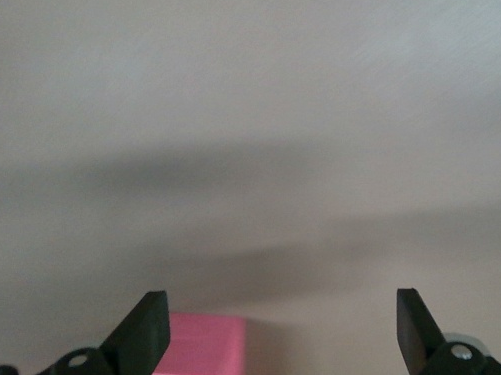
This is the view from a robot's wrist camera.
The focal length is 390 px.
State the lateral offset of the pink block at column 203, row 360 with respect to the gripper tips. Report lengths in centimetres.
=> Best guess: 5.1 cm to the left.
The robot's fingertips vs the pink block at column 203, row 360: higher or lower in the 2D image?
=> In the 2D image, the robot's fingertips appear higher than the pink block at column 203, row 360.
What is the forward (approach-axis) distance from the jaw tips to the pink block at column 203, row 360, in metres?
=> 0.054 m.
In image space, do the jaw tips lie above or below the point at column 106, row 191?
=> The jaw tips appear below the point at column 106, row 191 in the 2D image.
